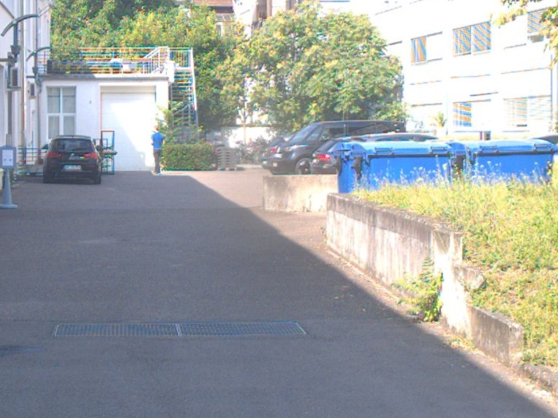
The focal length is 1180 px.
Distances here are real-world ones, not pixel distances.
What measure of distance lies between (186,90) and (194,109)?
46.1 inches

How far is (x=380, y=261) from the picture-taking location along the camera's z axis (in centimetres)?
1275

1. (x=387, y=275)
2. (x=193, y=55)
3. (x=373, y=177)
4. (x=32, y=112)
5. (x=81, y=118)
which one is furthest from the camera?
(x=193, y=55)

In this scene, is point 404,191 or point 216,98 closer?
point 404,191

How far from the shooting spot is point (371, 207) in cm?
1318

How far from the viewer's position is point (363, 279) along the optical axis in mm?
12820

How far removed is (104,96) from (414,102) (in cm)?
1474

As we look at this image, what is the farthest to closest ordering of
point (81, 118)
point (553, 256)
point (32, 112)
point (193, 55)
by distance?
point (193, 55), point (81, 118), point (32, 112), point (553, 256)

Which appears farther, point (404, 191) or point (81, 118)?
point (81, 118)

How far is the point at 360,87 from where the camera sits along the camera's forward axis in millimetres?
55374

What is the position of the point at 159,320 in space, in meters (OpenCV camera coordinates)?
(-1.03, 0.93, 10.27)

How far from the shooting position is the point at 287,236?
58.9ft

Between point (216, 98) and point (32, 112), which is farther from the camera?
point (216, 98)

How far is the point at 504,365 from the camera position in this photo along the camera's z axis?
8604 millimetres

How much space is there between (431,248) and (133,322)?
2.70m

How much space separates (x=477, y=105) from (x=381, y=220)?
3921 centimetres

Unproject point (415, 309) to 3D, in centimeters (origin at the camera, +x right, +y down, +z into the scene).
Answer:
(114, 80, 1026)

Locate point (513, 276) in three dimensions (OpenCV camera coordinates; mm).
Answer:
(1806, 494, 9540)

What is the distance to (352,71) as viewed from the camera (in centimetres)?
5648

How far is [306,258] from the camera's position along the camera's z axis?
48.3ft

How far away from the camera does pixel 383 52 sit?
62.2 m

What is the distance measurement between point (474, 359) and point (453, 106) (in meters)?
45.6

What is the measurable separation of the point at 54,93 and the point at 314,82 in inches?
498
